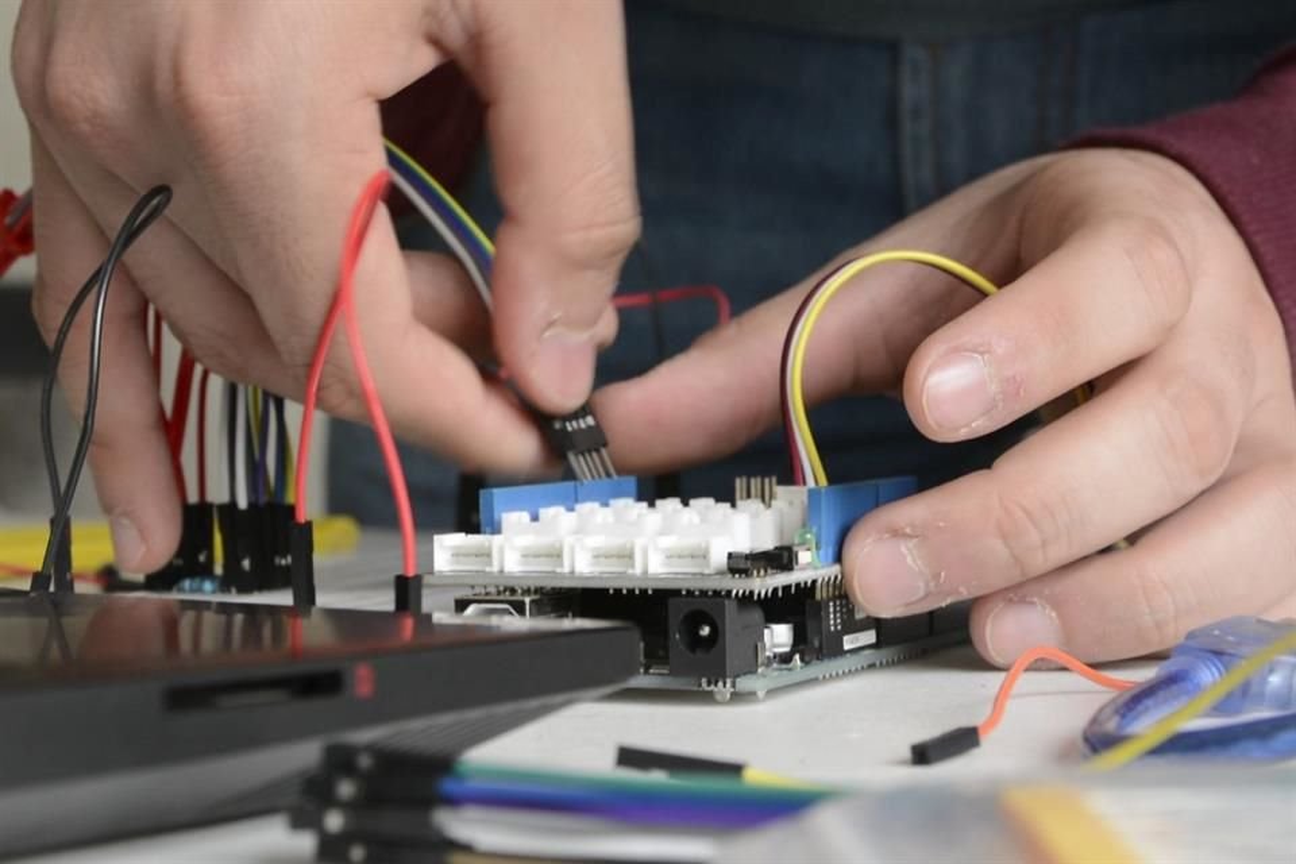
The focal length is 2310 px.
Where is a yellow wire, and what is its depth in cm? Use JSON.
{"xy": [817, 311], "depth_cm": 30.2}
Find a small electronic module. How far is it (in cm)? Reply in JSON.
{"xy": [694, 579], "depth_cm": 26.7}
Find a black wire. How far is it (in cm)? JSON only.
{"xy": [100, 289], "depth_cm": 31.6}
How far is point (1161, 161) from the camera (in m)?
0.35
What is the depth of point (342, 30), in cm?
31.9
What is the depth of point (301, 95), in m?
0.32
